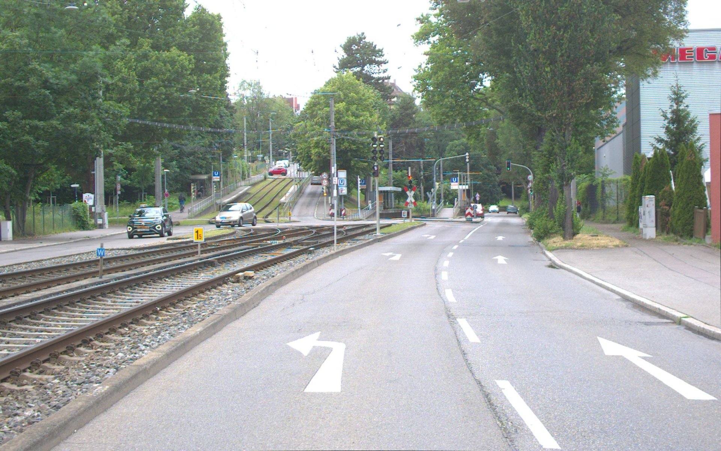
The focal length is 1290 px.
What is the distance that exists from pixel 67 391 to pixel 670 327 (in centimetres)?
951

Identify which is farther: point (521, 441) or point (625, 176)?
point (625, 176)

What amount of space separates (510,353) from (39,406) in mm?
5461

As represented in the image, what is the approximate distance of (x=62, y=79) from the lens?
208ft

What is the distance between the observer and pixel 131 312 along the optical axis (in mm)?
18322

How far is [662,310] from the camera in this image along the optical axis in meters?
19.7

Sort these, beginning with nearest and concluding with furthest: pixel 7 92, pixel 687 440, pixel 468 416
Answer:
pixel 687 440, pixel 468 416, pixel 7 92

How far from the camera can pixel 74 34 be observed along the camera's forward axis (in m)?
64.6

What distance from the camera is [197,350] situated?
1299 cm

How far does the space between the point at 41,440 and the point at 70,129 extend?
187 ft

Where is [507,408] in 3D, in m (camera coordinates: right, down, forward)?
(1.11, 1.38, 9.55)

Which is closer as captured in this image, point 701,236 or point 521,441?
point 521,441

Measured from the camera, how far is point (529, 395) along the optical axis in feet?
33.8

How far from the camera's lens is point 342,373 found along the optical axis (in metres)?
11.4

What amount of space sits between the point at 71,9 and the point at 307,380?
57.7m

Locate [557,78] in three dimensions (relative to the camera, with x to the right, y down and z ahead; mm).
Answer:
(6486, -4611, 41877)

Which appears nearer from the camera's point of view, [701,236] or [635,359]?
[635,359]

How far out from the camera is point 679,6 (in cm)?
4750

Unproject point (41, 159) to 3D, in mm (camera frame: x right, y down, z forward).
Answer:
(-15401, -2981, 62689)

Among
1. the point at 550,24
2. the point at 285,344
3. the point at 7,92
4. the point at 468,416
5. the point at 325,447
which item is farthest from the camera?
the point at 7,92

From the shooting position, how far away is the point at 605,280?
26672 millimetres

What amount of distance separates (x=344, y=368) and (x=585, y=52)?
105 feet

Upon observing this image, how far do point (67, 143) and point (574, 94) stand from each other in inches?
1214
